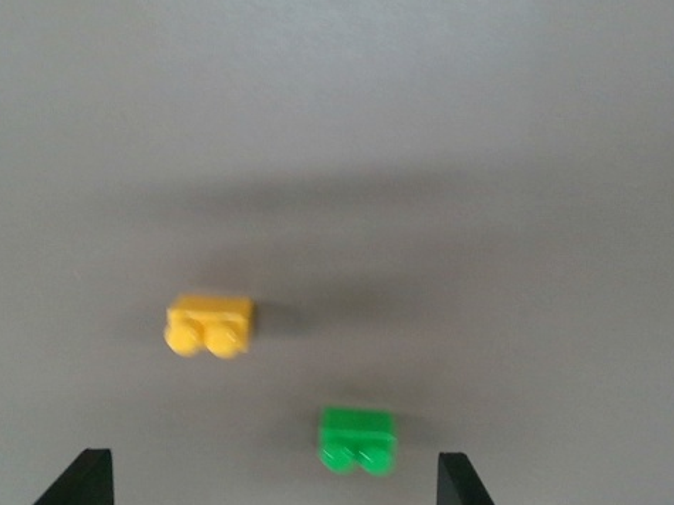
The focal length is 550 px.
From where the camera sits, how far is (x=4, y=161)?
436mm

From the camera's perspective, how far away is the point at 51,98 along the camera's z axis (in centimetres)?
42.2

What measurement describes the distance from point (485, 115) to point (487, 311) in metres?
0.16

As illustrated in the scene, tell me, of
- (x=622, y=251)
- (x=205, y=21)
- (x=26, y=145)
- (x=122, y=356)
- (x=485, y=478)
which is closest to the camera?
(x=205, y=21)

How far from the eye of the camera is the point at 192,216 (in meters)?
0.45

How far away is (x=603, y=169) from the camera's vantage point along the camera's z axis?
441 millimetres

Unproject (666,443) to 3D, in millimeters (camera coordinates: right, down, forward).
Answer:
(303, 176, 515)

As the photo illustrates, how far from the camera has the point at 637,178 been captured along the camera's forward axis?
443 mm

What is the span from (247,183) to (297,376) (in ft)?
0.59

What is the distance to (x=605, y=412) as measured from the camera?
0.51m

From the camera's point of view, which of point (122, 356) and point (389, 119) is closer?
point (389, 119)

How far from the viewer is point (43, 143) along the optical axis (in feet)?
1.42

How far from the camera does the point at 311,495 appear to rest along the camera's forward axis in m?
0.54

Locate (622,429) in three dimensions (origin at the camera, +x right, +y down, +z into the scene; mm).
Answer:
(261, 162, 511)

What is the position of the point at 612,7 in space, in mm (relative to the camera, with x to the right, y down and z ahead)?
(199, -177, 405)

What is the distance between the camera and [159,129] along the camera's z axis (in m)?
0.43

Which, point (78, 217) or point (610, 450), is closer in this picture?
point (78, 217)

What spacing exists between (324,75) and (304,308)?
0.19m

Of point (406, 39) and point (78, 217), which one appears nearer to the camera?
point (406, 39)

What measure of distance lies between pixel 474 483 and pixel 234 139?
1.149ft

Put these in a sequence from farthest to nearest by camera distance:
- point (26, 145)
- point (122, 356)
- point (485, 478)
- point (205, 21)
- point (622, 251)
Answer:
point (485, 478), point (122, 356), point (622, 251), point (26, 145), point (205, 21)

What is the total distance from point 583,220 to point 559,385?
15.1cm

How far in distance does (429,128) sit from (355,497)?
356 millimetres
